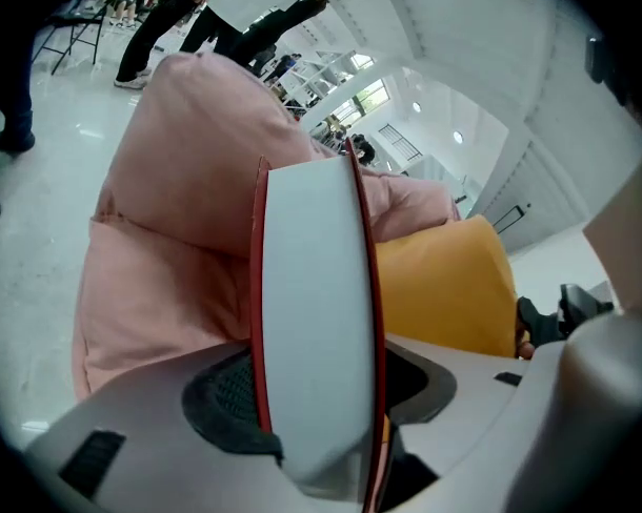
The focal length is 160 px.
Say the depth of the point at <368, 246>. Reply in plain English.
The camera sees the point at <368, 246> at a depth of 8.3 cm.
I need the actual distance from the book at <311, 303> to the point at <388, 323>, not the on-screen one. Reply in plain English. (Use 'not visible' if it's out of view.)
The estimated distance from the point at <388, 323> to the book at <311, 303> is 19.1 cm.
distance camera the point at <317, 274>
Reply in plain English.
Along the camera's viewing axis, the point at <317, 274> is 8.3 cm out.
